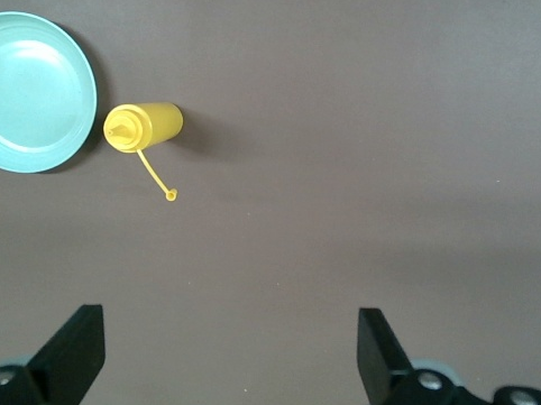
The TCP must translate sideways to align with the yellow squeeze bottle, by 109 mm left.
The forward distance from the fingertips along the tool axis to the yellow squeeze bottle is 258 mm.
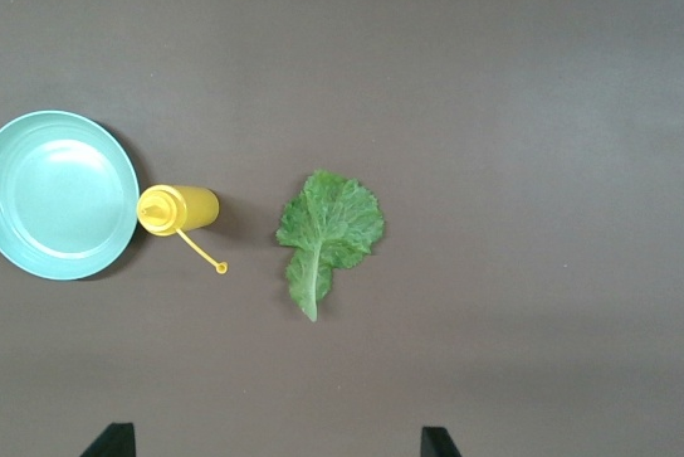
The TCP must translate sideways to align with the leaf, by 36 mm right.
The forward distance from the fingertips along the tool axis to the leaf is 419 mm.
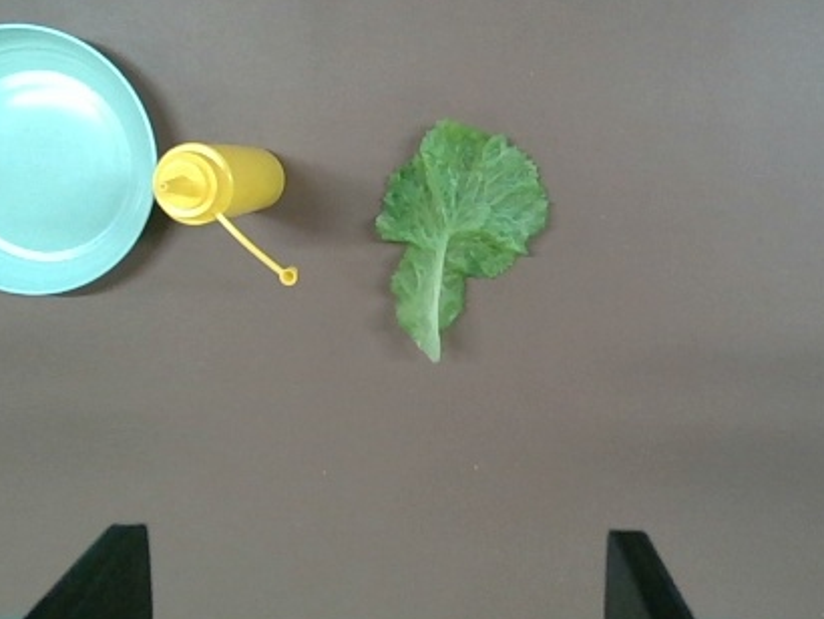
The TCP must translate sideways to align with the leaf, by 36 mm right.
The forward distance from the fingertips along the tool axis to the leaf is 418 mm.
